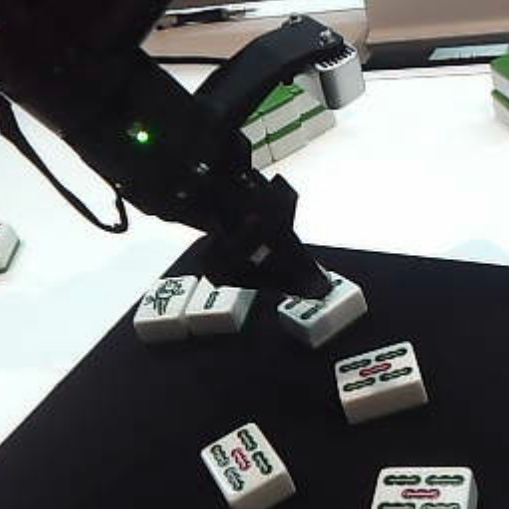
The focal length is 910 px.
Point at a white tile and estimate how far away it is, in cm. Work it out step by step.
Location: (248, 470)
Edge pixels: (220, 487), (277, 454)
Span in pixels = sqrt((277 - 220)^2 + (487 - 454)^2) = 66 px
Actual span ≈ 3.2 cm
Distance from the camera = focal length * actual span / span in pixels = 910 * 3.2 / 66 = 44.1 cm
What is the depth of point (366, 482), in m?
0.45
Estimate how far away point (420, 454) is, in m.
0.45
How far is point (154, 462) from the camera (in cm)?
50.1
